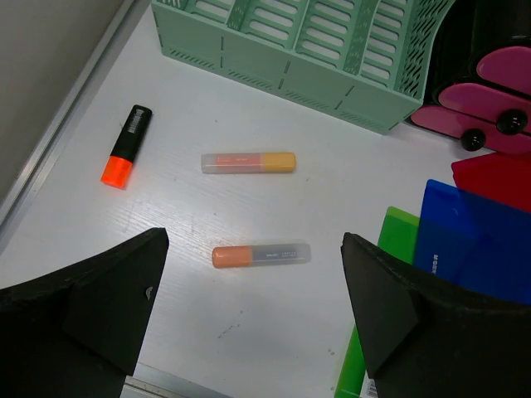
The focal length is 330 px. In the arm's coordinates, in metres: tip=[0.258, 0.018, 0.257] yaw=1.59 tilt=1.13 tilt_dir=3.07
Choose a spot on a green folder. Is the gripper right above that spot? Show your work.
Green folder: at (397, 240)
Going straight down, the gripper lands at: (225, 264)
Gap right in the image ≈ 0.225 m
Gap up in the image ≈ 0.035 m
Image right, in the arm's axes = (cos(yaw), sin(yaw)) = (cos(1.59), sin(1.59)) = (-0.019, 1.000)
Image up, in the arm's axes = (-sin(yaw), cos(yaw)) = (-1.000, -0.019)
Move = gap right × image right + gap up × image up = 0.225 × (-0.019, 1.000) + 0.035 × (-1.000, -0.019) = (-0.039, 0.224) m
Target = tip + move = (0.258, 0.018) + (-0.039, 0.224) = (0.219, 0.242) m
Distance to move = √((-0.039)² + 0.224²) = 0.227 m
Lined up (within 0.02 m)? 0.227 ≥ 0.02, so no
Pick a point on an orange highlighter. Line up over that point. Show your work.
Orange highlighter: at (117, 172)
Going straight down, the gripper lands at: (225, 264)
Gap right in the image ≈ -0.129 m
Gap up in the image ≈ 0.104 m
Image right, in the arm's axes = (cos(yaw), sin(yaw)) = (cos(1.59), sin(1.59)) = (-0.019, 1.000)
Image up, in the arm's axes = (-sin(yaw), cos(yaw)) = (-1.000, -0.019)
Move = gap right × image right + gap up × image up = -0.129 × (-0.019, 1.000) + 0.104 × (-1.000, -0.019) = (-0.102, -0.131) m
Target = tip + move = (0.258, 0.018) + (-0.102, -0.131) = (0.156, -0.113) m
Distance to move = √((-0.102)² + (-0.131)²) = 0.166 m
Lined up already (within 0.02 m)? 0.166 ≥ 0.02, so no
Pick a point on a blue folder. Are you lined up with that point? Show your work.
Blue folder: at (474, 238)
Going straight down, the gripper lands at: (225, 264)
Gap right in the image ≈ 0.340 m
Gap up in the image ≈ 0.039 m
Image right, in the arm's axes = (cos(yaw), sin(yaw)) = (cos(1.59), sin(1.59)) = (-0.019, 1.000)
Image up, in the arm's axes = (-sin(yaw), cos(yaw)) = (-1.000, -0.019)
Move = gap right × image right + gap up × image up = 0.340 × (-0.019, 1.000) + 0.039 × (-1.000, -0.019) = (-0.045, 0.339) m
Target = tip + move = (0.258, 0.018) + (-0.045, 0.339) = (0.213, 0.357) m
Distance to move = √((-0.045)² + 0.339²) = 0.342 m
Lined up (within 0.02 m)? 0.342 ≥ 0.02, so no
